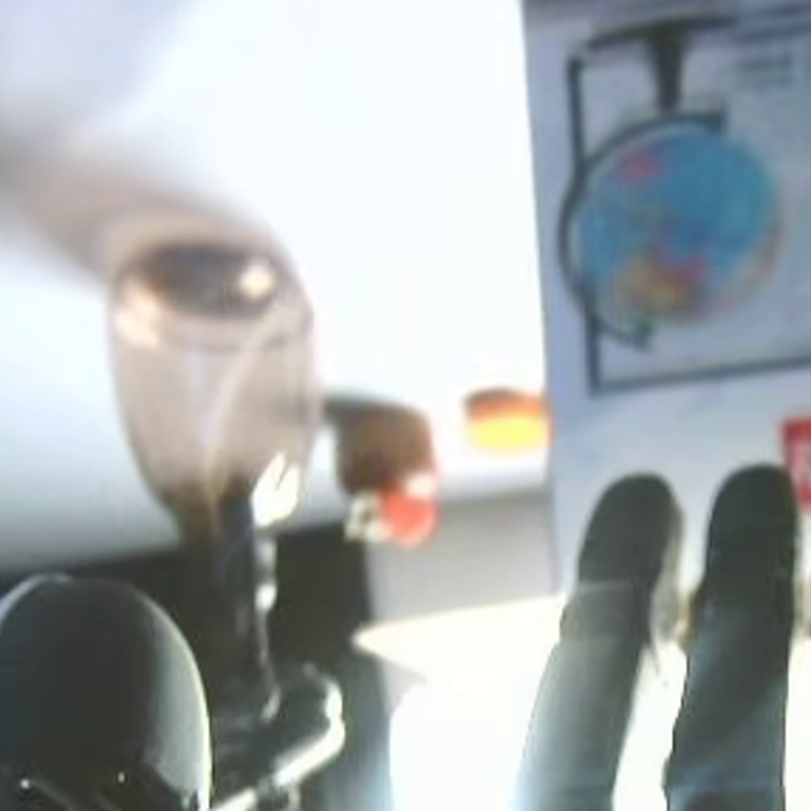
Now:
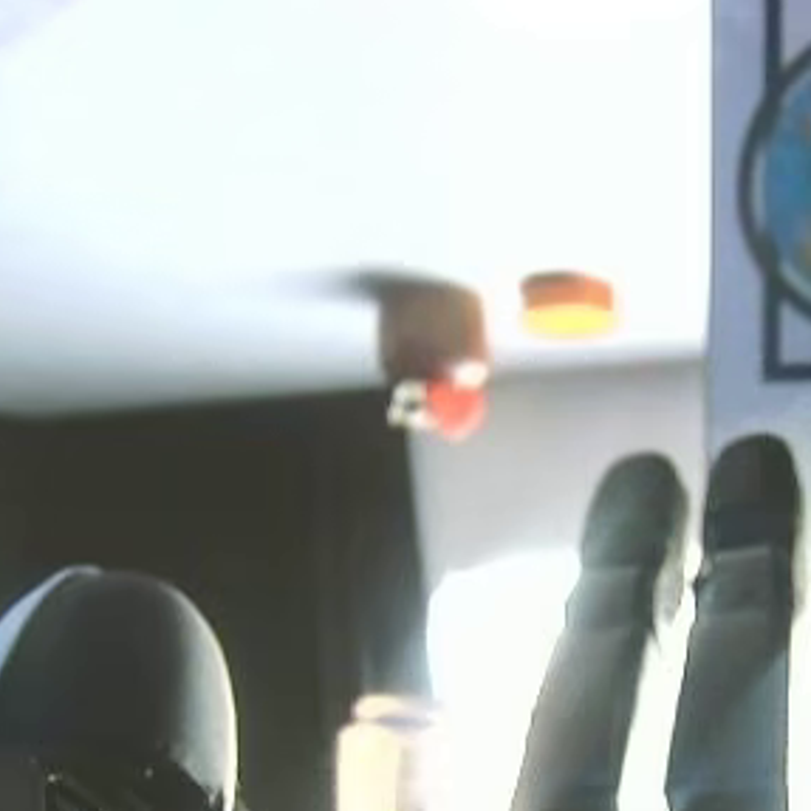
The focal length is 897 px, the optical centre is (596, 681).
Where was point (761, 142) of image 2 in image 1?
[573, 215]
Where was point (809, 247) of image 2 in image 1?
[618, 290]
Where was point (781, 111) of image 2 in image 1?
[587, 191]
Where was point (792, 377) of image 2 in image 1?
[613, 390]
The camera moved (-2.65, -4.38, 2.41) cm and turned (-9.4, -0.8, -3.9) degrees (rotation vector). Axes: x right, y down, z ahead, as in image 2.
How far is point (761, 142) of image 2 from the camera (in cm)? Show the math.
Match in image 1: (573, 215)
Lens distortion: too large to triangulate
Depth by eye ~ 17.7 cm
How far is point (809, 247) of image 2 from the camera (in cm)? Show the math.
Match in image 1: (618, 290)
Lens distortion: too large to triangulate
Depth by eye ~ 17.7 cm
